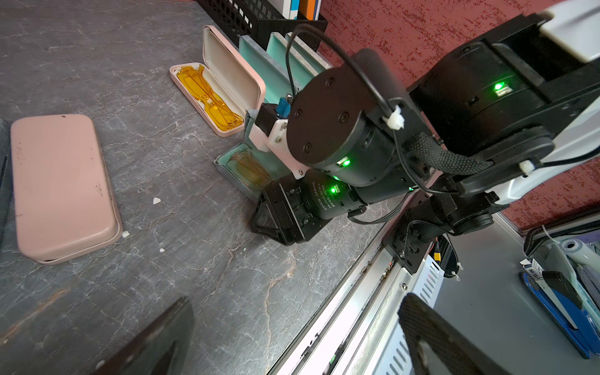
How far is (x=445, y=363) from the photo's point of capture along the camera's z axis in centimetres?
6.8

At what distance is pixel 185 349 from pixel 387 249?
353 millimetres

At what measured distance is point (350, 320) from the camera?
0.290 metres

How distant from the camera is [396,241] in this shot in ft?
1.238

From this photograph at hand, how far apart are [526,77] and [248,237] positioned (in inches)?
11.61

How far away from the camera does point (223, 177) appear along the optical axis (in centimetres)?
32.9

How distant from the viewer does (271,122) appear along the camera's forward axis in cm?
23.1

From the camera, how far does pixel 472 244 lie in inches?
18.36

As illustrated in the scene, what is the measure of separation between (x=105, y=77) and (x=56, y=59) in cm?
6.7

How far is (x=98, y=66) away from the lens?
0.349m

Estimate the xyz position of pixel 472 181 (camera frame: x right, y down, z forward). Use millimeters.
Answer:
(113, -3, 135)

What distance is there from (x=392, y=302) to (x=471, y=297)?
0.605ft

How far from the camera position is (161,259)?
0.802 ft

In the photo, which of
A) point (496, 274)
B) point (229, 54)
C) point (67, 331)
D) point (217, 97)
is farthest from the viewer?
point (496, 274)

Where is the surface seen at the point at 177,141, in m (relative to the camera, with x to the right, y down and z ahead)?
(-0.189, -0.066, 0.331)

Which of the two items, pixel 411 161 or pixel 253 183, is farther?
pixel 253 183

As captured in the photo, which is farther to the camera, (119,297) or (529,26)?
(119,297)

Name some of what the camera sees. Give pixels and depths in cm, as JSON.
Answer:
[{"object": "lid", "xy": [250, 129], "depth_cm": 25.8}, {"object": "closed pink hard-shell case", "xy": [62, 184], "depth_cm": 21.9}]
